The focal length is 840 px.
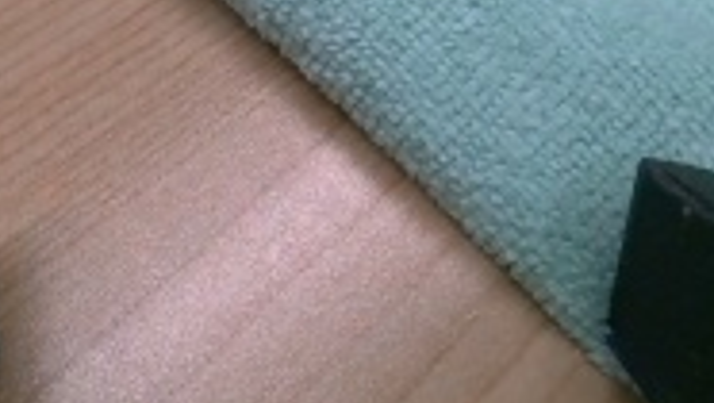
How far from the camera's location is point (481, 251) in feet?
0.340

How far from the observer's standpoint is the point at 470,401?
0.103 m

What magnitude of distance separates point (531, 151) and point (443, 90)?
13 millimetres

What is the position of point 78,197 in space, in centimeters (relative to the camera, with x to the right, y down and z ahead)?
(-3.7, -0.1, 10.6)

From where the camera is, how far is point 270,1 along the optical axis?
0.348 feet

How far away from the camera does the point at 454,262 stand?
0.355 ft

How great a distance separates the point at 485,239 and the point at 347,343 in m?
0.021

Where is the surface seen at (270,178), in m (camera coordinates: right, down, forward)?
(-0.012, -0.003, 0.111)

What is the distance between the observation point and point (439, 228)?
0.106 metres

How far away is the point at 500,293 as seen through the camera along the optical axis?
106 millimetres

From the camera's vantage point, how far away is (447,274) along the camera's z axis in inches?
4.30

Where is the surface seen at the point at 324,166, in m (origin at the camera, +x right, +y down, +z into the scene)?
(-0.005, -0.005, 0.113)

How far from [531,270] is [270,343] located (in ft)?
0.105

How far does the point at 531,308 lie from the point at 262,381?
3.3cm

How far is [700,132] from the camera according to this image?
0.345 feet

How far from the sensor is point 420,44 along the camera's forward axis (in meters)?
0.104

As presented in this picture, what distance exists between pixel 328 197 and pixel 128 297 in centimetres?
2.9
